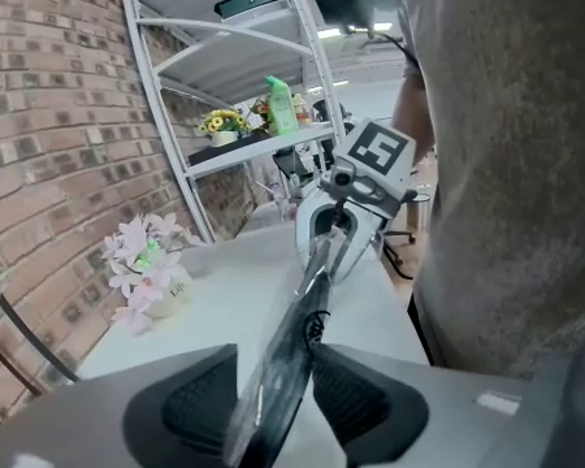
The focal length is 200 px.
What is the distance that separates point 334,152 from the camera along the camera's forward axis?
0.731ft

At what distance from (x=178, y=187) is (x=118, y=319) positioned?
1.937 ft

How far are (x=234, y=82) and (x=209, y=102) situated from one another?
203mm

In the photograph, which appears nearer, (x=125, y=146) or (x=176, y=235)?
(x=176, y=235)

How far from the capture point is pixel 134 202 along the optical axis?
0.48m

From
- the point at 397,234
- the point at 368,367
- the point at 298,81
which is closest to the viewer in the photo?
the point at 368,367

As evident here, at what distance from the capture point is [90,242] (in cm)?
32.2

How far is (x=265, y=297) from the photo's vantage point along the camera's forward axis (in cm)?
33.9

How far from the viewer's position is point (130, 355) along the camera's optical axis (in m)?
0.25

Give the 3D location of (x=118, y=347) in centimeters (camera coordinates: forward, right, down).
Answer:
(26.3, -34.0, 22.4)

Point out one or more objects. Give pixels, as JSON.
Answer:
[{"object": "dark footwear", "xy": [285, 359]}]

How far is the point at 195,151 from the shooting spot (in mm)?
863

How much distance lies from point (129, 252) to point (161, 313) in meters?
0.14

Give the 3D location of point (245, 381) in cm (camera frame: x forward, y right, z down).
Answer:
(19.9, -5.5, 18.2)

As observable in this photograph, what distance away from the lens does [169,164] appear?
65.7 centimetres

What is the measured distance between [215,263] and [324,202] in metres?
0.39

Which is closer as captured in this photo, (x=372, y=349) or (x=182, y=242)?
(x=372, y=349)

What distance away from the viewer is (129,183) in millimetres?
465
